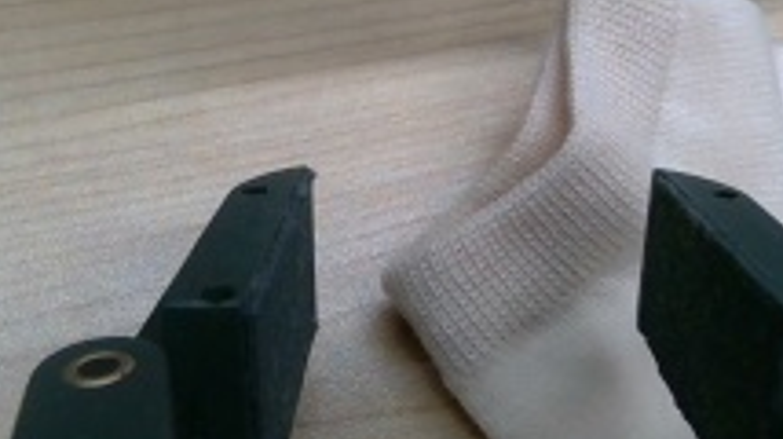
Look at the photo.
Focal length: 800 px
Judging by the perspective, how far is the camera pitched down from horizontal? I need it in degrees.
61
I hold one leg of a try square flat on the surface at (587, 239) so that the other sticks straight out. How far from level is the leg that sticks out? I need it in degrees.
40
